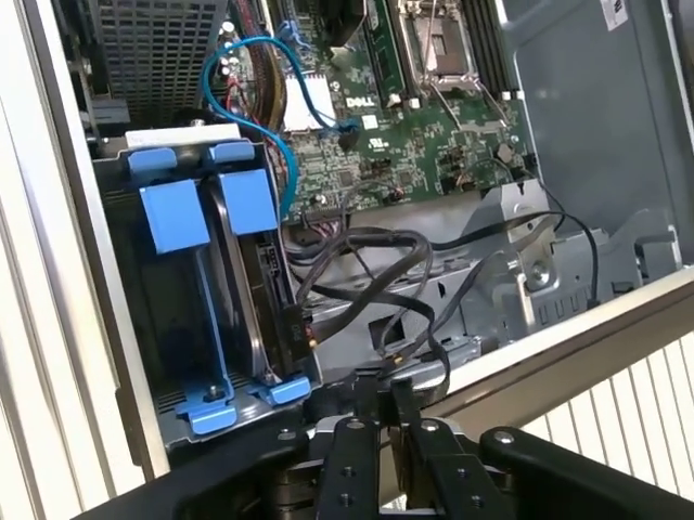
How far is the disk at (259, 271) from me, looking through this camera? Round it.
19 cm
Determine whether the spot at (362, 339) is positioned at a distance of less than 10 cm from the camera.
no
Need depth of the spot at (221, 139) from the camera. Round it.
18 cm
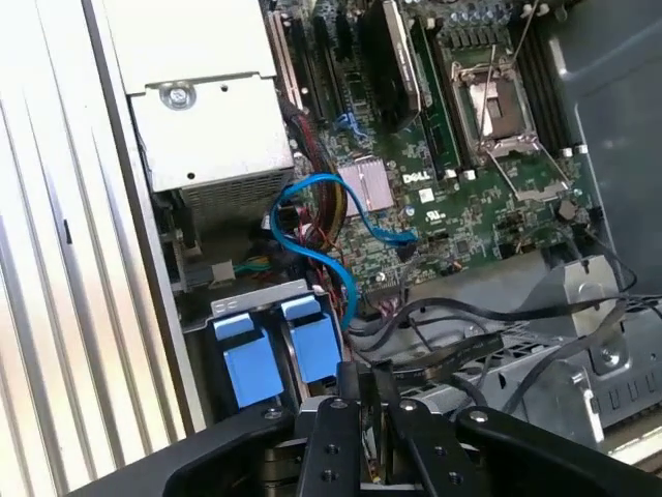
How far is the disk at (312, 347) from me, looking through this camera? Round it.
19 cm
Determine whether the spot at (314, 368) is positioned at a distance of less than 10 cm from the camera.
no
Need depth of the spot at (171, 435) from the camera. Round it.
32 cm
